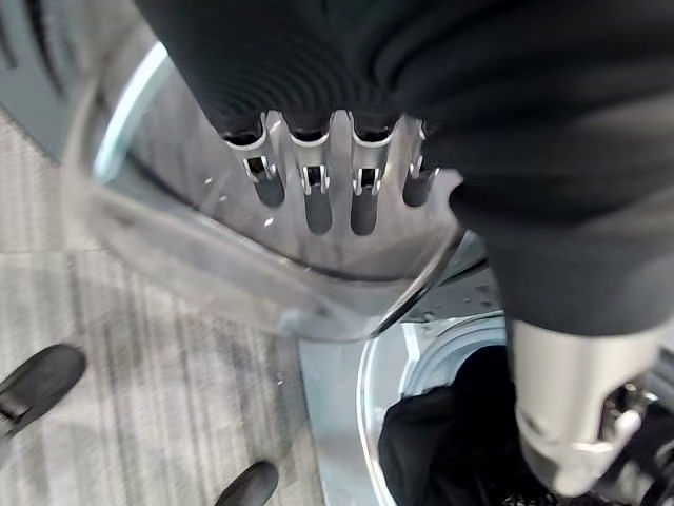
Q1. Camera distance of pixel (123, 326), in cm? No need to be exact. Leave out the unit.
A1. 54

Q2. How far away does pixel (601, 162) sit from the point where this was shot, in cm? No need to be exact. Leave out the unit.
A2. 5

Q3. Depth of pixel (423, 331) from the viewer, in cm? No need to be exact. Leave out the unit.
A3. 42

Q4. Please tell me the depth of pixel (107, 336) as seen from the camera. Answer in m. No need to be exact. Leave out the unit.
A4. 0.52

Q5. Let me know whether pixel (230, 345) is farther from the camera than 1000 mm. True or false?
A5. False.

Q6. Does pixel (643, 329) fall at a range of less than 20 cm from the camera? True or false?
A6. True.

